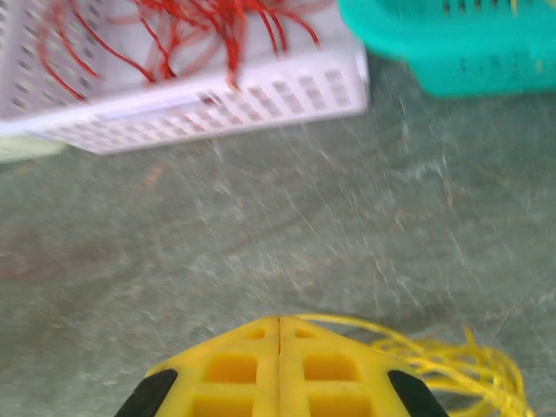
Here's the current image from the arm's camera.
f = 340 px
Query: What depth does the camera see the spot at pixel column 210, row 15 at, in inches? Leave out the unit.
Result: 10.8
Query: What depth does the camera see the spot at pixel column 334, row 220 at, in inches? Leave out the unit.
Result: 8.7
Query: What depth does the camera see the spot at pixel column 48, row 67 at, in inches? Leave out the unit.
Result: 10.0
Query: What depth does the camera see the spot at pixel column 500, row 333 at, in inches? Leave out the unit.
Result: 7.0
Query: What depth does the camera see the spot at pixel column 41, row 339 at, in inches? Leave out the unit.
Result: 11.1
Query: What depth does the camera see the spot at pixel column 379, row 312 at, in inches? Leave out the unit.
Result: 7.9
